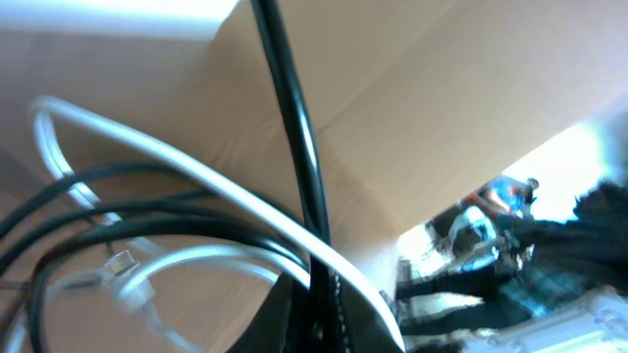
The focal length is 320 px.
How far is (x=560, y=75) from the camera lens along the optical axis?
0.720 m

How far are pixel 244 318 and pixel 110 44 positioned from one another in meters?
0.463

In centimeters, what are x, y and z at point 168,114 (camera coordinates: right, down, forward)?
(-23.8, -10.0, 50.9)

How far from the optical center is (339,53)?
2.761 ft

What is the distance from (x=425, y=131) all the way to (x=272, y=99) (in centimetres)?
41.7

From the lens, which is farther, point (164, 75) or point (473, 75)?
point (473, 75)

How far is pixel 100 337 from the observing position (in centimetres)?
28.1

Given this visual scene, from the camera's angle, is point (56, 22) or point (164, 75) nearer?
point (56, 22)

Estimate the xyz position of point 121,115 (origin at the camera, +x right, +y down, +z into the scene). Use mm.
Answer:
(-270, -85, 436)

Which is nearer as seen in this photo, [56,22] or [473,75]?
[56,22]

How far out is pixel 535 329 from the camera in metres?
0.377

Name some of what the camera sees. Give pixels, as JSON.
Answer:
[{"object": "black cord", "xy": [293, 127]}, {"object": "white cord", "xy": [205, 175]}]

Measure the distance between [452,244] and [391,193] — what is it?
2.906m

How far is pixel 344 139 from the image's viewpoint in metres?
0.931

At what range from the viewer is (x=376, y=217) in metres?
0.896

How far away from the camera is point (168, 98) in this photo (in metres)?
0.530

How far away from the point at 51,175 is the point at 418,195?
838 mm

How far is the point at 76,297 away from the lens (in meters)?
0.285
